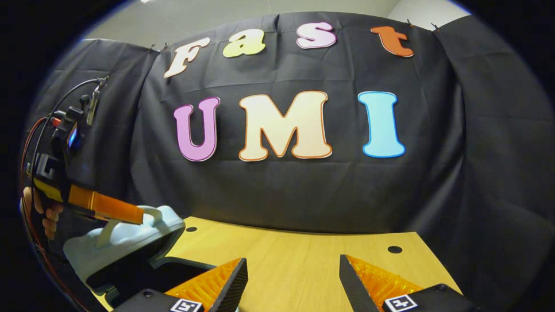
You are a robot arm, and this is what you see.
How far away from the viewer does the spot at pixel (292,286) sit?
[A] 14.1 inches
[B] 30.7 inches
A
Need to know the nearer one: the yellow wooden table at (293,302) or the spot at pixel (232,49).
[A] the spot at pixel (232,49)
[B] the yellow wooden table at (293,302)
B
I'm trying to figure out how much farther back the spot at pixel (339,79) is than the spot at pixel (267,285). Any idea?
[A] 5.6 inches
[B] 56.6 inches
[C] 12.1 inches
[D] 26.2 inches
C
